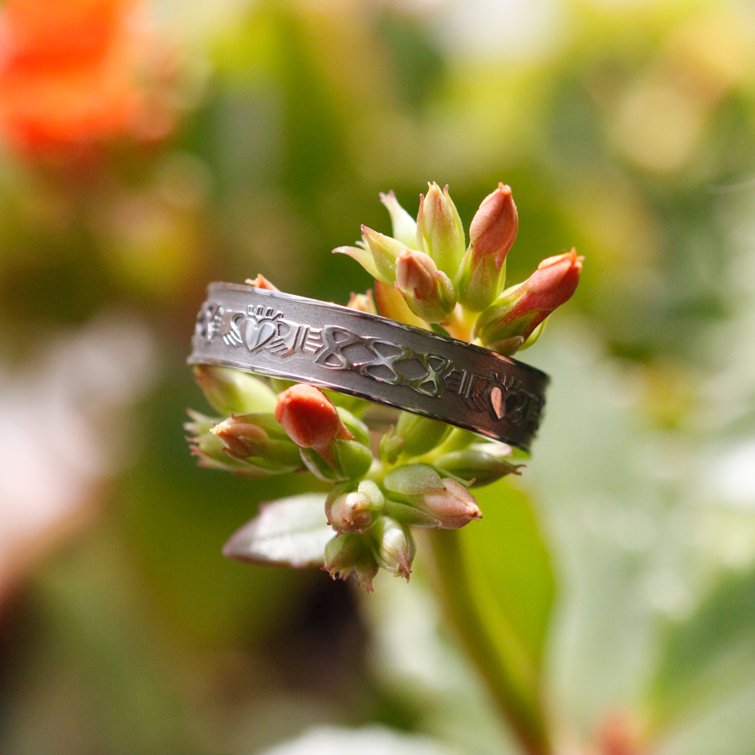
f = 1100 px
the flower bud cluster at pixel (415, 443) width - 2.5 centimetres
viewer distance to the green flower bud at pixel (220, 451) - 6.9 centimetres
